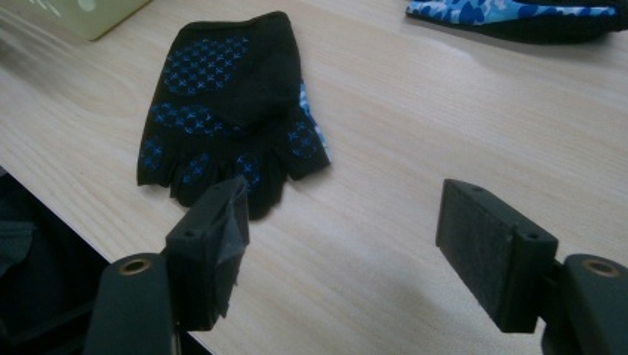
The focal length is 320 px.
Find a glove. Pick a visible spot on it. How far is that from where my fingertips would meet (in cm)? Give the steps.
Where the fingertips would meet: pixel (338, 196), depth ≈ 11.2 cm
Glove: pixel (231, 127), depth ≈ 15.8 cm
Forward = object depth - fingertip depth = 15.8 - 11.2 = 4.6 cm
Right of the fingertips ≈ -4.9 cm
Down from the fingertips ≈ -3.1 cm
Straight-line distance = √(forward² + right² + down²) = √(4.6² + (-4.9)² + (-3.1)²) = 7.4 cm
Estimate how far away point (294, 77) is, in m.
0.168
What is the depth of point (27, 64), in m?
0.211
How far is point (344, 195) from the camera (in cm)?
14.6
